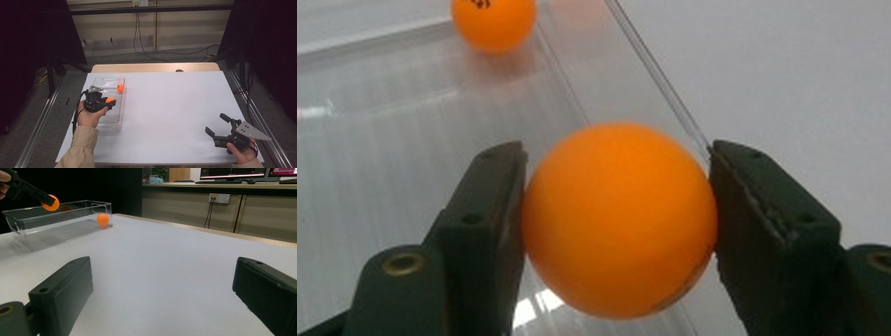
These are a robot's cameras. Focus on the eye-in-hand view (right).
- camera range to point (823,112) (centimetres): 26
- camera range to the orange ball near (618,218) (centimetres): 8
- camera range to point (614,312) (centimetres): 9
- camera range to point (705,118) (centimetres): 25
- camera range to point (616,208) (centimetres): 9
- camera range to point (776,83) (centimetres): 26
